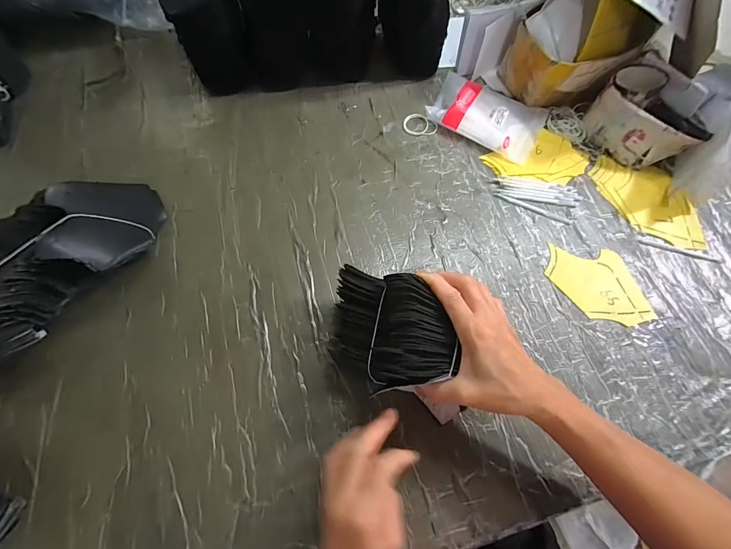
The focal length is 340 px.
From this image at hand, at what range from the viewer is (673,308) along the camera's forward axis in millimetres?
428

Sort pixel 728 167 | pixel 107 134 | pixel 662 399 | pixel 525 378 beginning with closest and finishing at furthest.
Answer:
1. pixel 525 378
2. pixel 662 399
3. pixel 728 167
4. pixel 107 134

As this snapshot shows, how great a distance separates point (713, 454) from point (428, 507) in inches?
12.46

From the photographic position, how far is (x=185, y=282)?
1.394 feet

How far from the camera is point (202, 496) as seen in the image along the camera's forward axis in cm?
33.6

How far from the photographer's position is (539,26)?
1.566 ft

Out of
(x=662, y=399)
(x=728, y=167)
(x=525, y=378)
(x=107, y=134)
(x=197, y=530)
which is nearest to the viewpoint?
(x=525, y=378)

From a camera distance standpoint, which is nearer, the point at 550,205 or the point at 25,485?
the point at 25,485

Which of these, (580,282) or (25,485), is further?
(580,282)

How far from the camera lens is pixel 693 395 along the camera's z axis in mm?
388

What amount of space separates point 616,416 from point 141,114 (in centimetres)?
75.8

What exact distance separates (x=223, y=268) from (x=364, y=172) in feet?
0.79

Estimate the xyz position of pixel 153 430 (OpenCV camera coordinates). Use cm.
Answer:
(-22.7, 16.6, 36.0)

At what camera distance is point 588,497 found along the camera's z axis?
346 millimetres

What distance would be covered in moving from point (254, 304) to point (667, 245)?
56.3cm

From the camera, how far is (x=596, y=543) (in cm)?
48.5

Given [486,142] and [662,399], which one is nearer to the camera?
[662,399]

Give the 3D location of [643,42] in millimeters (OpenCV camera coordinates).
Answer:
(411, -343, 498)

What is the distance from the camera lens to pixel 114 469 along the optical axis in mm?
342

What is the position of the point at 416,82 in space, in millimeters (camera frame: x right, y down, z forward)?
(87, -326, 570)

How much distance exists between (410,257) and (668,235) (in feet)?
1.20

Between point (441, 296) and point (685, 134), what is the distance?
1.487 feet

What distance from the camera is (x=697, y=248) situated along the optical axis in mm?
463
